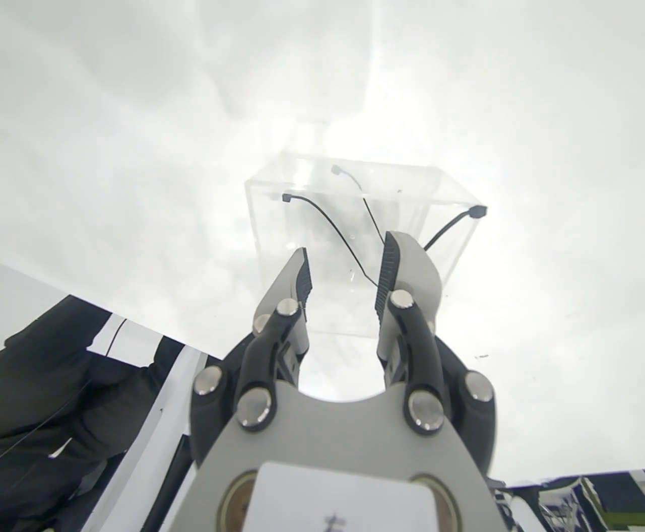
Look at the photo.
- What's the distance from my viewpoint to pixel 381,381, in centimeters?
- 26.2 cm.
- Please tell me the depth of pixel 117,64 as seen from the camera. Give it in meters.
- 0.103 m.
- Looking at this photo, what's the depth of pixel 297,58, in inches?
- 3.9 in.
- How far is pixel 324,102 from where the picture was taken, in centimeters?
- 10.7 cm.
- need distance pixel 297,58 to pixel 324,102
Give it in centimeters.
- 1.9 cm.
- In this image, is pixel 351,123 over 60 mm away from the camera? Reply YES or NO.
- YES.
